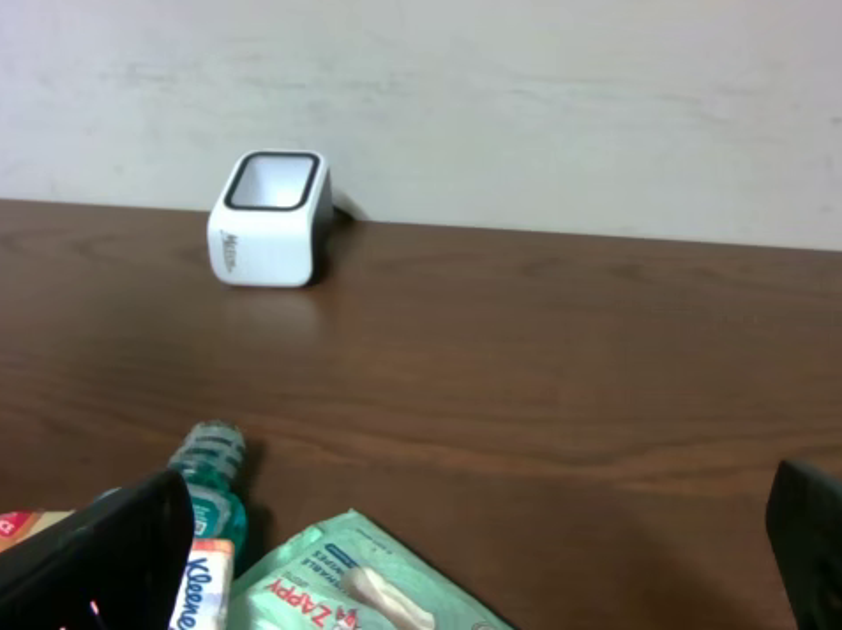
[request] To tow the Listerine bottle located at (205, 459) toward the nearer side edge of the picture, do you pull it right?
[reply] no
[request] Do you disagree or agree: the gripper isn't to the left of the Listerine bottle located at (205, 459) in the wrist camera image.
[reply] agree
[request] If you counted objects on each side of the photo's vertical midline, which side's count, right or left, would leave out the pale green pack located at (288, 595)?
[reply] right
